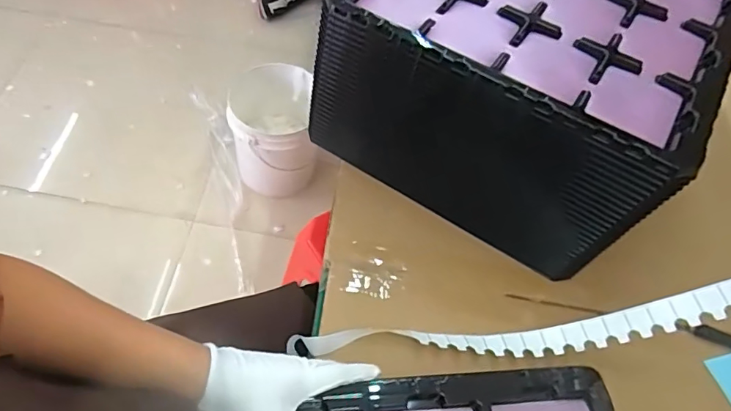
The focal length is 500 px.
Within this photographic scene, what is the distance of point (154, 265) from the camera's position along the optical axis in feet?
4.444

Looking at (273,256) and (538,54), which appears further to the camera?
(273,256)

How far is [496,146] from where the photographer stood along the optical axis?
532mm

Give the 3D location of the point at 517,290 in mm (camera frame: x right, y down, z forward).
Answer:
(172, 100, 612)

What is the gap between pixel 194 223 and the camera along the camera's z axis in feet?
4.641

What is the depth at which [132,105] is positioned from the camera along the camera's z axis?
1569mm

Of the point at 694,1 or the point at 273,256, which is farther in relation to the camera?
the point at 273,256

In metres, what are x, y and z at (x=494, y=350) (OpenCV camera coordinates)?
(0.132, 0.155, 0.550)

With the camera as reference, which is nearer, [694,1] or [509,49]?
[509,49]

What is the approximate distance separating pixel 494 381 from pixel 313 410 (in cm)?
17.2

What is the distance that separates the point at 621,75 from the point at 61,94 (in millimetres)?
1586

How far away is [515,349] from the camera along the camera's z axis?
0.554 meters

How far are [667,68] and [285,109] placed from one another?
1.092 m

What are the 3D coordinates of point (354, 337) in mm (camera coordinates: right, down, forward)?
(-14, 141, 532)

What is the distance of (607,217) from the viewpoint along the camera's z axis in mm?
495

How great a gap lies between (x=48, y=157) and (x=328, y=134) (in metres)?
1.183

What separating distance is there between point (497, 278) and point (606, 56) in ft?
0.856

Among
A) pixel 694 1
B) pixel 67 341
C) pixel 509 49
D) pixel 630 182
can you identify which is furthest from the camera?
pixel 694 1

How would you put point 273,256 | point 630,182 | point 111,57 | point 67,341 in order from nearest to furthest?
point 67,341 → point 630,182 → point 273,256 → point 111,57

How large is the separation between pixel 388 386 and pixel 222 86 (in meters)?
1.447

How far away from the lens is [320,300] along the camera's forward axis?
567 mm

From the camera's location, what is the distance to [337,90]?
24.21 inches

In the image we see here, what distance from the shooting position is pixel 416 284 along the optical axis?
598 millimetres
